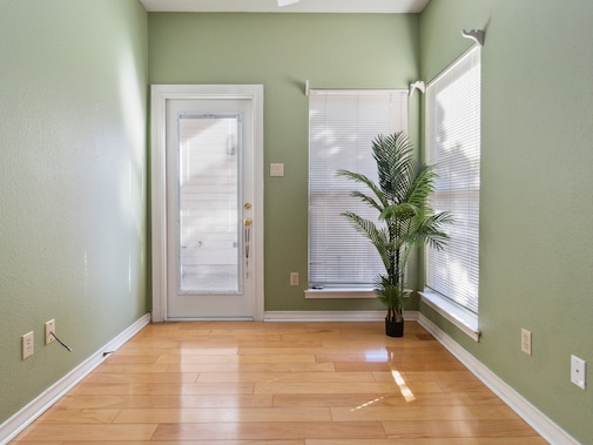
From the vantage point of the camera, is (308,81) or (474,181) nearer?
(474,181)

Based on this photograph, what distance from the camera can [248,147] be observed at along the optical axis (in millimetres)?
3385

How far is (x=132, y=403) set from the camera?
1.99 m

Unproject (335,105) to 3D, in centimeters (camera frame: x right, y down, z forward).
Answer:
(33, -102, 334)

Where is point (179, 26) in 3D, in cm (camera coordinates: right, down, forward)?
(-101, -168, 329)

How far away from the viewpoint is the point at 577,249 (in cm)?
153

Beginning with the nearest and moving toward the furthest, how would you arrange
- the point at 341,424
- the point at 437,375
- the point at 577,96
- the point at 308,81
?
the point at 577,96 → the point at 341,424 → the point at 437,375 → the point at 308,81

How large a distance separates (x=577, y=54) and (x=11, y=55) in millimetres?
2347

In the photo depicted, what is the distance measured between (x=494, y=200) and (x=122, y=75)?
2.64 metres

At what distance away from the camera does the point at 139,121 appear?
123 inches

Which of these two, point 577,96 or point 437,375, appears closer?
point 577,96

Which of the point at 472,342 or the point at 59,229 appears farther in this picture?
the point at 472,342

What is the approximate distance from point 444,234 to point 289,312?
148cm

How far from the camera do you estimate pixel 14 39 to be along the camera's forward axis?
168 centimetres

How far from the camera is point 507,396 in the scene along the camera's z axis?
2.00 m

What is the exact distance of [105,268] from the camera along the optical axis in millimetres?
2551

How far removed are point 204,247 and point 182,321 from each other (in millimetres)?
676

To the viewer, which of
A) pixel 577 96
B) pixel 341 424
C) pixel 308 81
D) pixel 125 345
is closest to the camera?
pixel 577 96

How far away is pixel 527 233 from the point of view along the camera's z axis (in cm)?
186

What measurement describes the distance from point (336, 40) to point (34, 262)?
279cm

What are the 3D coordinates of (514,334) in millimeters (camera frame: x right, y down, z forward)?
(1103, 563, 1983)

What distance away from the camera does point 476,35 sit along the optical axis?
87.6 inches

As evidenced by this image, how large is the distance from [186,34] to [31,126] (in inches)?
75.3
